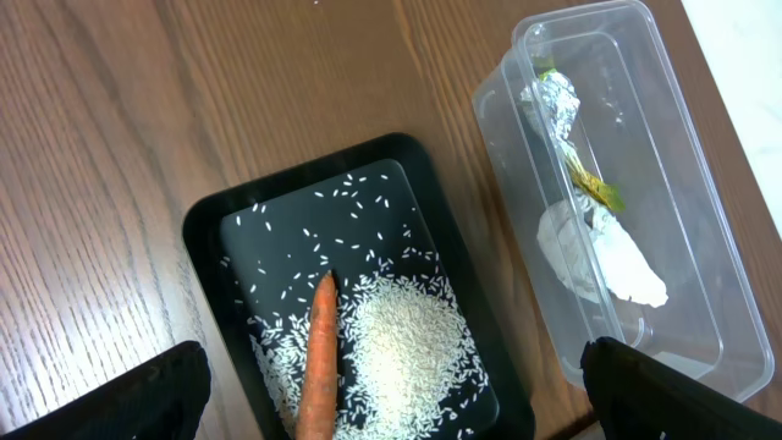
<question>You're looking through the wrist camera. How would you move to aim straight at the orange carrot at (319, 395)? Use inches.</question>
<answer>left 2.1 inches; down 6.8 inches</answer>
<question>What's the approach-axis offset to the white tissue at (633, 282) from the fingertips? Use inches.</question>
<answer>8.8 inches</answer>
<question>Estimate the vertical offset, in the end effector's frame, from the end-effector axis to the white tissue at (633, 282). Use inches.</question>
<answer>down 5.3 inches</answer>
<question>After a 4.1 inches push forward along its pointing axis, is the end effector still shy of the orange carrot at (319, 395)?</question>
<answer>yes</answer>
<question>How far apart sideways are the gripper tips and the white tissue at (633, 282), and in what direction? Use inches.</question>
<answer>right 8.5 inches</answer>
